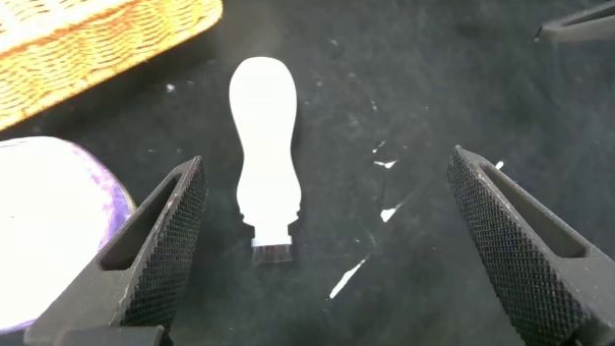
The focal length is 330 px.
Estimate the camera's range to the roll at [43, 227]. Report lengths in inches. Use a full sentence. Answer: The range from the camera to the roll at [43, 227] is 4.1 inches.
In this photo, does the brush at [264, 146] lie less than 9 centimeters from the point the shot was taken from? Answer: nope
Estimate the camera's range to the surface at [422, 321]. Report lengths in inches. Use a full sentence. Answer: The surface at [422, 321] appears at a camera distance of 9.8 inches.
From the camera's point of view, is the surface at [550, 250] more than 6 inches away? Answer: nope
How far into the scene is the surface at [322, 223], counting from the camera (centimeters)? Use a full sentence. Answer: The depth of the surface at [322, 223] is 24.8 centimeters.
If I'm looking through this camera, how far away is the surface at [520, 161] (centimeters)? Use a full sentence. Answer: Along the camera's viewing axis, the surface at [520, 161] is 34.0 centimeters out.
